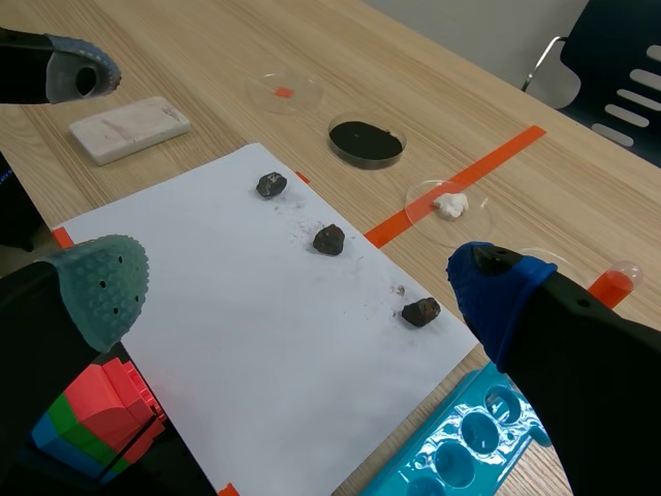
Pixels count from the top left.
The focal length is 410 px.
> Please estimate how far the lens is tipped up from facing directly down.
Approx. 38 deg
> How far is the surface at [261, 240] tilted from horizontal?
Approx. 1 deg
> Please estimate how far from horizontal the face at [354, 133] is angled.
Approx. 2 deg
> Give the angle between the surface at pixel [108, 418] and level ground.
Approx. 61 deg
